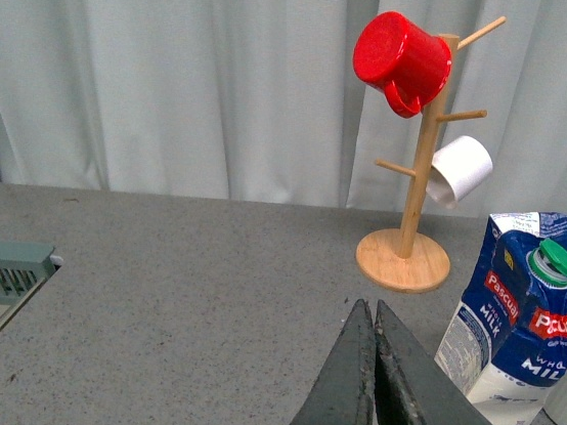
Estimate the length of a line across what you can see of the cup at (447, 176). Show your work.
Real span: about 9.2 cm
Edges: (430, 195), (480, 144)
Apparent span = sqrt((480 - 430)^2 + (195 - 144)^2) = 71 px
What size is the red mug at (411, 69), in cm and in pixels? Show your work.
Real span: about 9.1 cm
Edges: (367, 27), (437, 93)
Apparent span = sqrt((437 - 367)^2 + (93 - 27)^2) = 96 px
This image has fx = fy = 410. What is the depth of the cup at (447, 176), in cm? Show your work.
Depth = focal length * real span / apparent span = 410 * 9.2 / 71 = 53.1 cm
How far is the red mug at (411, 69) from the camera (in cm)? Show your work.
Depth = focal length * real span / apparent span = 410 * 9.1 / 96 = 38.9 cm
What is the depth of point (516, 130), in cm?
60.7
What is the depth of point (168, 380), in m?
0.396
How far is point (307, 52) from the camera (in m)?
0.554
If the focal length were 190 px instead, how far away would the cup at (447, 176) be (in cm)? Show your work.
Depth = focal length * real span / apparent span = 190 * 9.2 / 71 = 24.6 cm
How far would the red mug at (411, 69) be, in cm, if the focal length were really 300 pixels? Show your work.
Depth = focal length * real span / apparent span = 300 * 9.1 / 96 = 28.4 cm
